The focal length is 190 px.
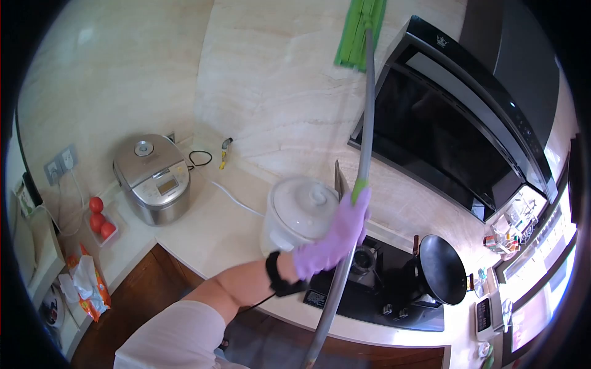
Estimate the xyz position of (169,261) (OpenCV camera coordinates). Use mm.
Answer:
(-618, 395, 725)

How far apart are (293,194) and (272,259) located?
10.68 inches

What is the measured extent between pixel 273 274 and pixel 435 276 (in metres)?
0.875

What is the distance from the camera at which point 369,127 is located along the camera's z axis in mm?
349

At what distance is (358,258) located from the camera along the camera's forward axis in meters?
0.706

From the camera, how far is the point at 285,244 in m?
0.490

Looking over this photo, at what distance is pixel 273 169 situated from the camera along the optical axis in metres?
0.964

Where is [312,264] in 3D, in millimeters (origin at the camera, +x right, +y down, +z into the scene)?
(28, 127, 271)

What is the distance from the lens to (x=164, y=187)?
1.674ft

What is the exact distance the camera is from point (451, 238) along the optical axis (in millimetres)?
779

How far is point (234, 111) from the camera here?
2.795 ft

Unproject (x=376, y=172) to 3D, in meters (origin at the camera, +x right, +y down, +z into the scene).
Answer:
(0.362, -0.038, 0.781)

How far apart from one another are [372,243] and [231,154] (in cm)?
85.7

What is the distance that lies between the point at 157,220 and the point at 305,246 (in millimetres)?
612

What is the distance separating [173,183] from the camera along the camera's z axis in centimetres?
54.1

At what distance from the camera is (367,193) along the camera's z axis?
0.304m
